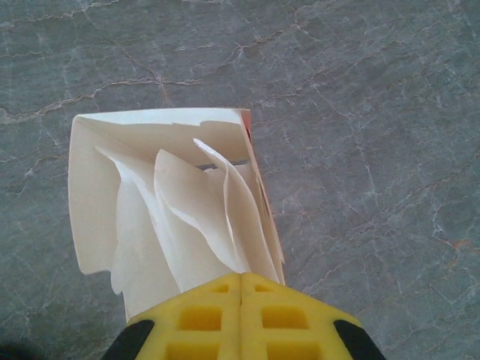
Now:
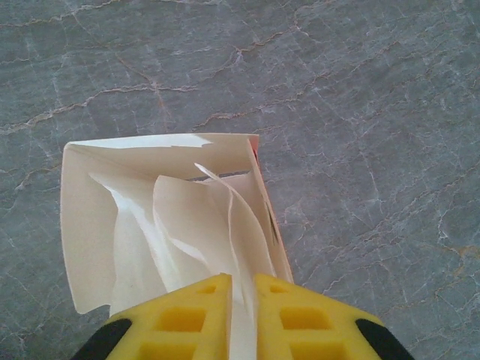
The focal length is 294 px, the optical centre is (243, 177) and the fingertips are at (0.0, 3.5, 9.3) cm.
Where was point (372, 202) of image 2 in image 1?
[368, 195]
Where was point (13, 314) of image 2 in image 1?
[19, 294]
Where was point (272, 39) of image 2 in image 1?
[273, 37]
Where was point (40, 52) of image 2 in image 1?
[52, 45]
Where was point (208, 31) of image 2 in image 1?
[212, 29]
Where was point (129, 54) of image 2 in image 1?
[135, 49]
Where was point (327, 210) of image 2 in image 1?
[324, 201]
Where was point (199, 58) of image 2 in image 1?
[202, 54]
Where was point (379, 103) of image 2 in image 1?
[376, 100]
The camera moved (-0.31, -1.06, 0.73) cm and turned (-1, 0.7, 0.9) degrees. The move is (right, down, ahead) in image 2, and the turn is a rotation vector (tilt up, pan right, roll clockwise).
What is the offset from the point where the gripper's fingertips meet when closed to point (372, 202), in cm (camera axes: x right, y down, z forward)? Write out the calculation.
In image 1: (368, 195)
Lens distortion: small
With the camera's turn undone = (368, 195) rotated by (1, -0.7, -0.9) degrees = (364, 188)
Parallax in y = 188 − 202 = -14 px
Pixels from centre = 188 − 177 = 11 px
Depth = (focal length × move down − pixels from centre × move ahead) ÷ parallax = (294 × (-1.06) − 11 × 0.73) ÷ (-14) = (-311.64 − 8.03) ÷ (-14) = -319.67 ÷ (-14) = 22.8 cm
Right of the camera = (x − centre x) × depth ÷ focal length = (372 − 243) × 22.8 ÷ 294 = 10.0 cm
Down from the camera = (y − centre y) × depth ÷ focal length = (202 − 177) × 22.8 ÷ 294 = 1.9 cm
From the fingertips = (right, down, depth) − fingertips = (10.0, 1.9, 22.8) − (0.0, 3.5, 9.3) = (10.0, -1.6, 13.5) cm
Is that point where the fingertips would close? no
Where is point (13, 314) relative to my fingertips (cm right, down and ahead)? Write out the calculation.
In image 1: (19, 294)
Lens distortion: small
With the camera's turn undone = (19, 294) rotated by (1, -0.7, -0.9) degrees = (17, 293)
Parallax in y = 293 − 314 = -21 px
Pixels from centre = 293 − 177 = 116 px
Depth = (focal length × move down − pixels from centre × move ahead) ÷ parallax = (294 × (-1.06) − 116 × 0.73) ÷ (-21) = (-311.64 − 84.68) ÷ (-21) = -396.32 ÷ (-21) = 18.9 cm
Right of the camera = (x − centre x) × depth ÷ focal length = (13 − 243) × 18.9 ÷ 294 = -14.8 cm
Down from the camera = (y − centre y) × depth ÷ focal length = (314 − 177) × 18.9 ÷ 294 = 8.8 cm
From the fingertips = (right, down, depth) − fingertips = (-14.8, 8.8, 18.9) − (0.0, 3.5, 9.3) = (-14.8, 5.3, 9.6) cm
Is that point where the fingertips would close? no
